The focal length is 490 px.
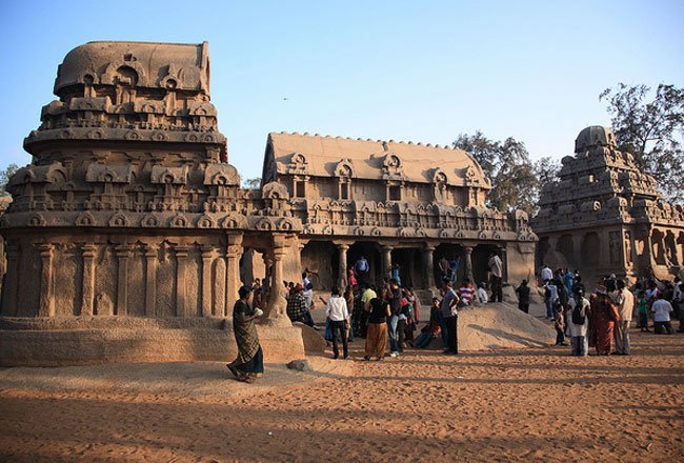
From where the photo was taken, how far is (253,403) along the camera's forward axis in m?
7.21

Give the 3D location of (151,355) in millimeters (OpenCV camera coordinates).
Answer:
(-3666, 2373, 9375)

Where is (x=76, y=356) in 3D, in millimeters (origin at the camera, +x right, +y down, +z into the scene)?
(-4990, 2342, 9172)

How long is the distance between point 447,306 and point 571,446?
6371 mm

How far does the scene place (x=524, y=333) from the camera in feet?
41.9

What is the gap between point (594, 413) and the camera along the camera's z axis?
670 cm

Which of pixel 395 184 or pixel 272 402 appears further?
pixel 395 184

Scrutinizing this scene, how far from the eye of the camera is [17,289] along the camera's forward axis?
32.9 ft

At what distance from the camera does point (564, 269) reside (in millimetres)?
28688

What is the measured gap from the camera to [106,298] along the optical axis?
10.1 meters

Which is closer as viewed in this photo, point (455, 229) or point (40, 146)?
point (40, 146)

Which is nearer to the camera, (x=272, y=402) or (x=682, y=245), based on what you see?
(x=272, y=402)

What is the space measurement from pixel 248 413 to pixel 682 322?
48.3ft

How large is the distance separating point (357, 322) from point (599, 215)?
20553mm

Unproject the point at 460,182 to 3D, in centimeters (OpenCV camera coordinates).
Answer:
(698, -289, 2880)

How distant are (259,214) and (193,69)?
13.8ft

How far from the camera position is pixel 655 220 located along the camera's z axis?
1086 inches

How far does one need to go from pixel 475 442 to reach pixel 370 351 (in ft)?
17.2

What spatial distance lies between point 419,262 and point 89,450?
74.4 ft

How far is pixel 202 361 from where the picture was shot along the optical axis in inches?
374

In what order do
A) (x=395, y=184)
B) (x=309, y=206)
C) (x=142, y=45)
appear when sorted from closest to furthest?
1. (x=142, y=45)
2. (x=309, y=206)
3. (x=395, y=184)

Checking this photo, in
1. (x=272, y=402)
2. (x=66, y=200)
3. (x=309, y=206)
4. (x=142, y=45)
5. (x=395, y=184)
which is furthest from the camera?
(x=395, y=184)

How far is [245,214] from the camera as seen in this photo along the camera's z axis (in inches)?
428
